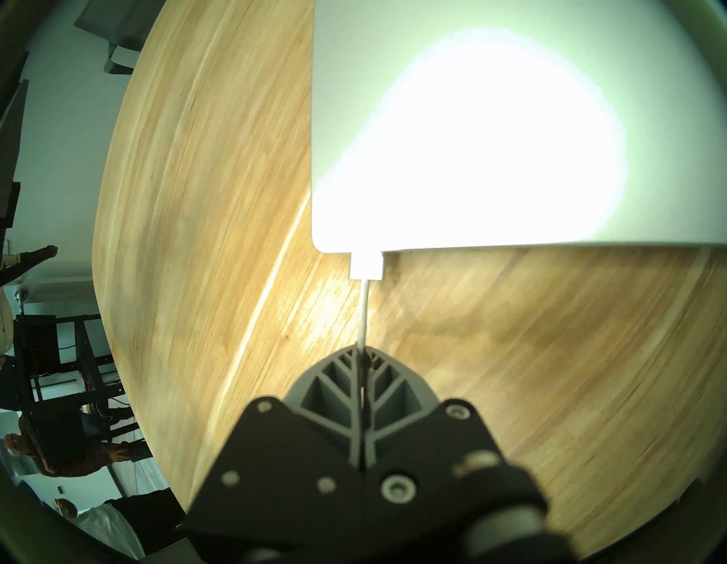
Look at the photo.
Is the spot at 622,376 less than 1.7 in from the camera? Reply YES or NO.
NO
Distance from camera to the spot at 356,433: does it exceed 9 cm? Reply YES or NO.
NO
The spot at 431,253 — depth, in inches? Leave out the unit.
4.8
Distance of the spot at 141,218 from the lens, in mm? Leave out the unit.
298
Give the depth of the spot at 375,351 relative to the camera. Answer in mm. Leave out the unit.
113
